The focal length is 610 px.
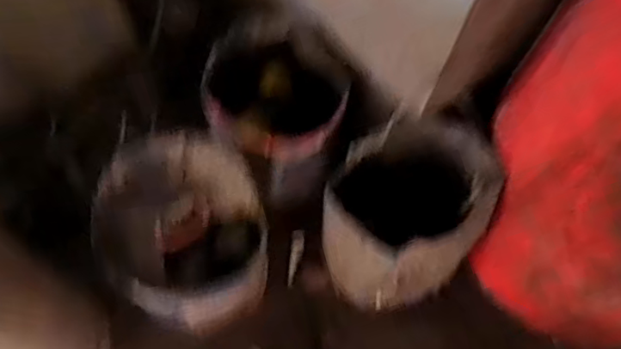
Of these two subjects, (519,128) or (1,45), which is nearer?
(519,128)

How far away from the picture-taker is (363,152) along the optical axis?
983mm

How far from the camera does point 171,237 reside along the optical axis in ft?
2.991

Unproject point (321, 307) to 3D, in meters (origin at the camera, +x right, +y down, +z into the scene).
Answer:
(0.022, 0.268, 1.226)

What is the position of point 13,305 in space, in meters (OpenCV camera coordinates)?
(-0.380, 0.168, 0.778)

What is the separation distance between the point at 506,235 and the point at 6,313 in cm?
76.8

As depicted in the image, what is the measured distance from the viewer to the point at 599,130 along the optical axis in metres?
0.738

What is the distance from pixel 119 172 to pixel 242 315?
0.382 metres

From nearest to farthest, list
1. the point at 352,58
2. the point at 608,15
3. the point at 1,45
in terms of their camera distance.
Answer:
the point at 608,15, the point at 352,58, the point at 1,45

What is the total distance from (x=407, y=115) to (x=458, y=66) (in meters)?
0.118

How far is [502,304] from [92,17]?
0.993m

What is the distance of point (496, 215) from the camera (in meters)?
1.018

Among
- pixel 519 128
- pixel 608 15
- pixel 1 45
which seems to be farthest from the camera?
pixel 1 45

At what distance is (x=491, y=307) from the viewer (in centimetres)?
121.0

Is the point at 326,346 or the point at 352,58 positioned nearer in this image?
the point at 352,58

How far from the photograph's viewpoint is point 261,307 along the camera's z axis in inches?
46.85

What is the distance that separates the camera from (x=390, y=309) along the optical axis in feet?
3.851

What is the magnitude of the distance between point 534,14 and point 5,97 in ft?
3.205

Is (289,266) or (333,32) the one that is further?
(289,266)

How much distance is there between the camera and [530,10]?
0.882m

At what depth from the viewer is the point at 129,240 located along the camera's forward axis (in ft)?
2.962

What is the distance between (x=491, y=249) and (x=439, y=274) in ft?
0.349

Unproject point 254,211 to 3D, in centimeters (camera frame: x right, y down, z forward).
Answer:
(-8.7, 5.7, 94.2)
